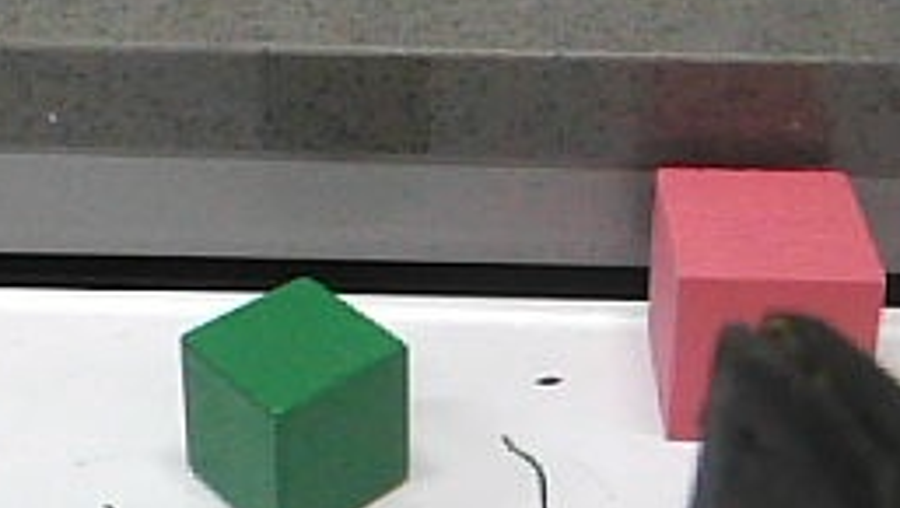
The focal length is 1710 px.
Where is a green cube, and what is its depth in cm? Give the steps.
Position in the image: (295, 380)
Endpoints: (240, 310), (357, 505)
Size in the image = √((357 - 240)² + (505 - 310)²) = 227 px
True size ≈ 6.5 cm
Distance from the camera = focal length · true size / size in the image = 1710 · 6.5 / 227 = 49.0 cm
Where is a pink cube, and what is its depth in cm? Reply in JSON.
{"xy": [747, 239], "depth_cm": 51.4}
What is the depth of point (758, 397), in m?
0.11
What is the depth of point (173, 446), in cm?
52.5
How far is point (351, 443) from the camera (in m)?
0.49
